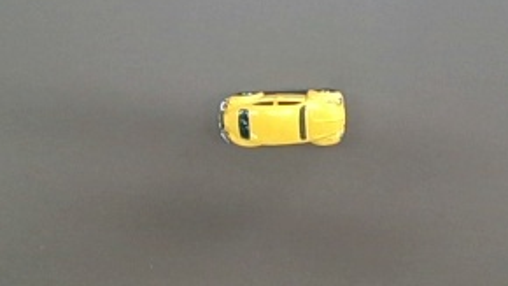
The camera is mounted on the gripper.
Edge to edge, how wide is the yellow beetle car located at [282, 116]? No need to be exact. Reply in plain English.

Something like 4cm.

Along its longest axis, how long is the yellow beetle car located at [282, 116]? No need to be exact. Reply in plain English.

About 11cm, I think.

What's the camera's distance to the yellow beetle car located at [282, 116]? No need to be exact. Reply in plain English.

I'd say 57cm.

